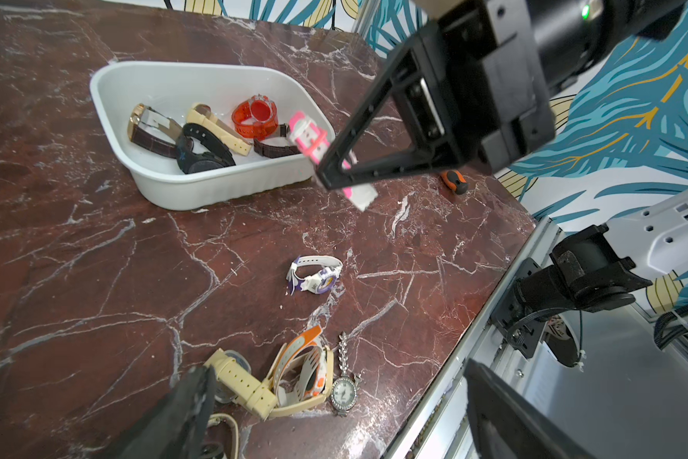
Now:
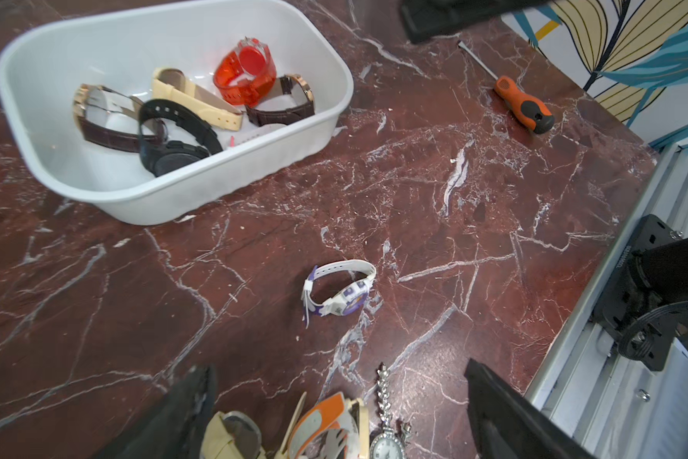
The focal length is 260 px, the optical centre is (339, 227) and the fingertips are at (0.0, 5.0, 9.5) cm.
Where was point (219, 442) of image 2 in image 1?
[225, 360]
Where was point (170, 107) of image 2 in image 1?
[200, 130]
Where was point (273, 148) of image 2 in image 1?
[274, 170]
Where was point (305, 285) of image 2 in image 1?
[291, 266]
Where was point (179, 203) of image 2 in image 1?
[204, 195]
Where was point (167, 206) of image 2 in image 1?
[192, 197]
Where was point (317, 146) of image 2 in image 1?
[304, 176]
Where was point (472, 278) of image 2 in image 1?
[409, 283]
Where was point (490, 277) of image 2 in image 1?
[422, 284]
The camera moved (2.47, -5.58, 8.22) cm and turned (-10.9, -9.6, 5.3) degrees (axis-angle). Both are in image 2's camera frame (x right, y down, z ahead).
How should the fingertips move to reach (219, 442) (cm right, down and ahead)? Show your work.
In image 1: (225, 360)
Lens distortion: small
With the camera's turn undone = (225, 360) rotated by (10.9, 9.6, -5.3) degrees = (289, 304)
Parallax in y = 304 - 442 = -138 px
Pixels from centre = 304 - 227 = 77 px
Depth = (focal length × move down - pixels from centre × move ahead) / parallax = (260 × (-5.58) - 77 × 8.22) / (-138) = (-1450.8 - 632.94) / (-138) = -2083.74 / (-138) = 15.1 cm
Right of the camera ≈ -7.0 cm
Down from the camera ≈ 11.7 cm
From the fingertips = (right, down, depth) - fingertips = (-7.0, 11.7, 15.1) - (0.0, 5.0, 9.5) = (-7.0, 6.7, 5.6) cm
Between the fingers? no
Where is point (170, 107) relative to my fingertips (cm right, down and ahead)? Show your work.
In image 1: (200, 130)
Lens distortion: small
With the camera's turn undone = (200, 130) rotated by (10.9, 9.6, -5.3) degrees = (232, 91)
Parallax in x = 232 - 170 = 62 px
Pixels from centre = 232 - 339 = -107 px
Depth = (focal length × move right - pixels from centre × move ahead) / parallax = (260 × 2.47 - (-107) × 8.22) / 62 = (642.2 - (-879.54)) / 62 = 1521.74 / 62 = 24.5 cm
Right of the camera ≈ -15.9 cm
Down from the camera ≈ -10.6 cm
From the fingertips = (right, down, depth) - fingertips = (-15.9, -10.6, 24.5) - (0.0, 5.0, 9.5) = (-15.9, -15.6, 15.0) cm
Between the fingers? no
